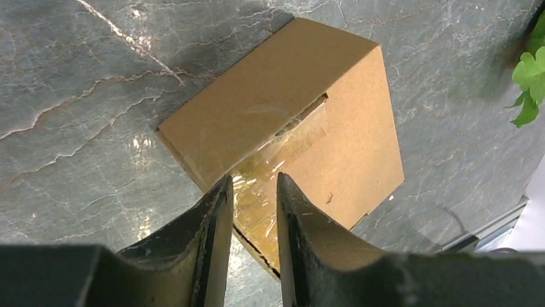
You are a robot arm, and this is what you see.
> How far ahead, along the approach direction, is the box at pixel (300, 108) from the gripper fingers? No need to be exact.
About 0.03 meters along the axis.
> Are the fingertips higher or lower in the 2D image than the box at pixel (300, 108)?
The fingertips are lower in the 2D image.
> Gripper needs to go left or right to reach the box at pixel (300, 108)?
Right, no doubt.
